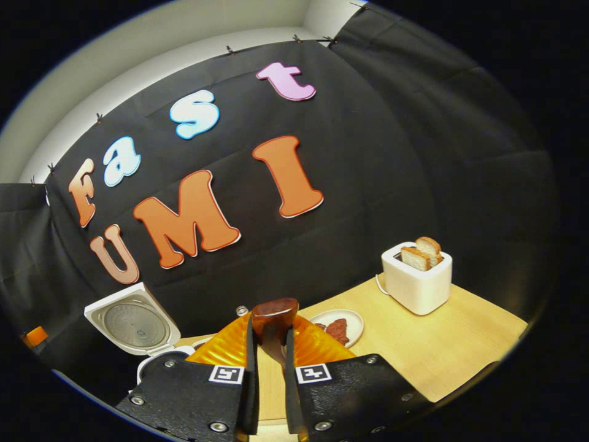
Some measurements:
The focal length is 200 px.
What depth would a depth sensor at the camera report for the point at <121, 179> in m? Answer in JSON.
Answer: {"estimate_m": 0.552}
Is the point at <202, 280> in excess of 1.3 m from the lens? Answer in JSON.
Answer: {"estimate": false}
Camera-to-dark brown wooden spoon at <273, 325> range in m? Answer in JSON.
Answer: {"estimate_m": 0.104}
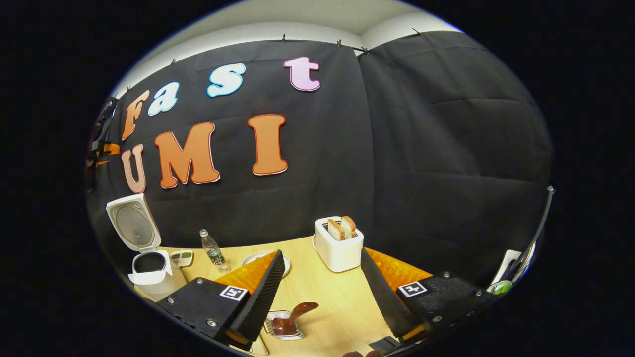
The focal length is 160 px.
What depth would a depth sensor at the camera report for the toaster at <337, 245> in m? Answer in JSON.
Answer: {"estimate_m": 0.431}
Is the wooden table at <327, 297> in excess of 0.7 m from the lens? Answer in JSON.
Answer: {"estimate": false}
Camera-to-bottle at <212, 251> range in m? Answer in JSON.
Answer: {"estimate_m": 0.421}
